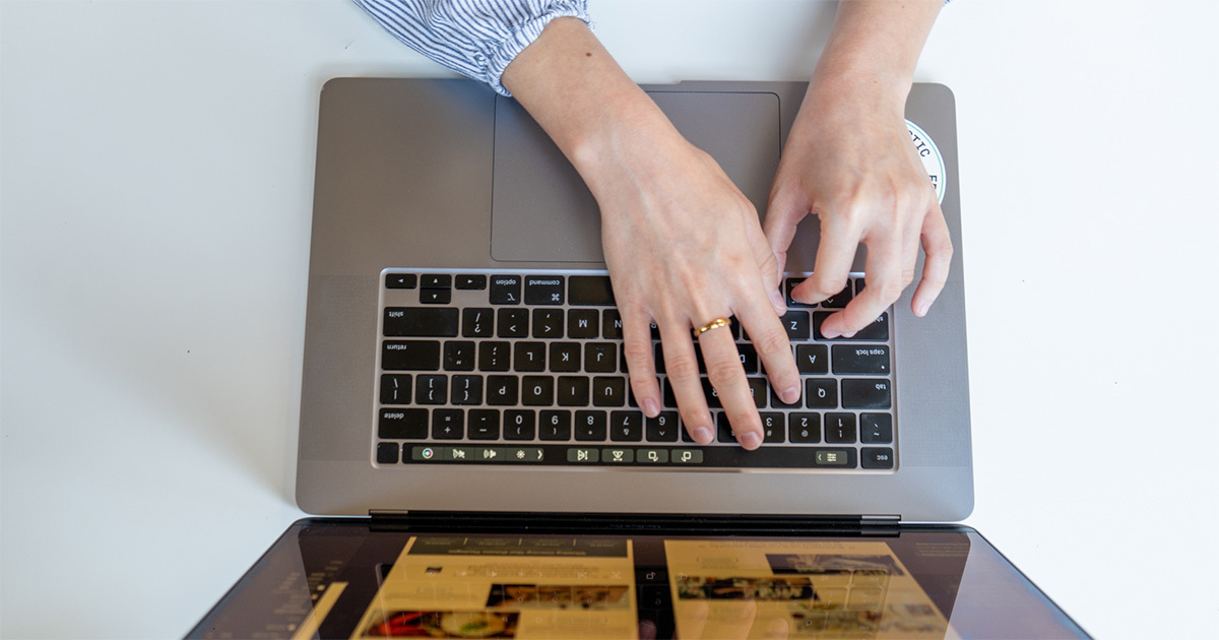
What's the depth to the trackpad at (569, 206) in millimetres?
455 millimeters

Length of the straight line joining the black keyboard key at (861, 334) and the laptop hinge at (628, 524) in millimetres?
163 millimeters

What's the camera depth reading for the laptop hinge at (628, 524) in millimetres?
420 millimeters

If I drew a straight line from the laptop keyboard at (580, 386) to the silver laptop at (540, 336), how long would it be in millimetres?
35 millimeters

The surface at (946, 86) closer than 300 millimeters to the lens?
no

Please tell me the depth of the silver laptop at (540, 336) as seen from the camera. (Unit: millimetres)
437 millimeters

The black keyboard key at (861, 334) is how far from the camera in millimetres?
438 millimeters

